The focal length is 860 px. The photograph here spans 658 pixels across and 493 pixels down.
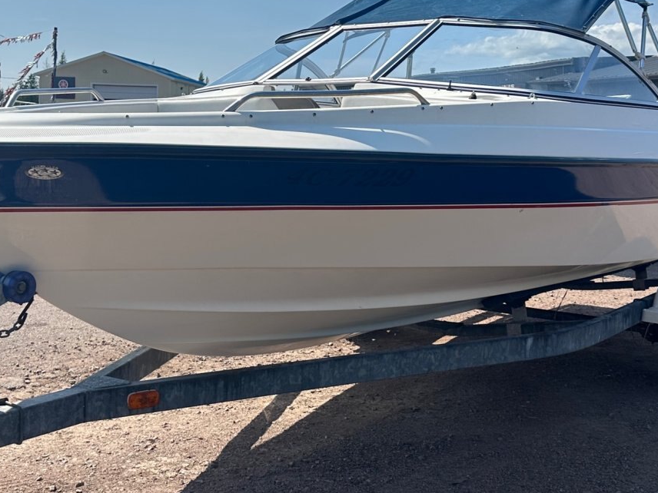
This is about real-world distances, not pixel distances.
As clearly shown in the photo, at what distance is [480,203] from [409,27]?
1.31m

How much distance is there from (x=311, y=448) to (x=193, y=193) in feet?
5.01

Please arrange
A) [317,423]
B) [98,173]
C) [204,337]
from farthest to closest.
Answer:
[317,423] > [204,337] > [98,173]

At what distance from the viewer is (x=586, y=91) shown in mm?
4433

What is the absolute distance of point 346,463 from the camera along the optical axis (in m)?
3.77

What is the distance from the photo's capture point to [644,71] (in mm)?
5382

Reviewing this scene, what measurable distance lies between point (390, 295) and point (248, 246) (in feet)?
2.51

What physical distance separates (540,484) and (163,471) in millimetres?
1576

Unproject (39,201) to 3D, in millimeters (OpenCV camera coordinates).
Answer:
(-966, -151, 2876)

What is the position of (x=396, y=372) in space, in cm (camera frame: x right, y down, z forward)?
(28, 52, 358)

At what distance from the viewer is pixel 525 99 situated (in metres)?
3.89

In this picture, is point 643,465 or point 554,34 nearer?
point 643,465

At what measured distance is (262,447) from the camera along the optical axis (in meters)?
3.99

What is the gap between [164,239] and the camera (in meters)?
3.04

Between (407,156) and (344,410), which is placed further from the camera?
(344,410)

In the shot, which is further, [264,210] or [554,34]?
[554,34]

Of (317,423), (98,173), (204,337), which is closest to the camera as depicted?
(98,173)

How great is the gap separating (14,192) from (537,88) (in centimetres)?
257

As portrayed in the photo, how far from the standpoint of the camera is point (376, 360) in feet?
11.5

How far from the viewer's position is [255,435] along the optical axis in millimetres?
4115

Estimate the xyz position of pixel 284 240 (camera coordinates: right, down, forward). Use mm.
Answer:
(-167, -22, 3185)

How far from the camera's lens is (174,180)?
296 centimetres

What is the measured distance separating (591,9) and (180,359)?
10.1 ft
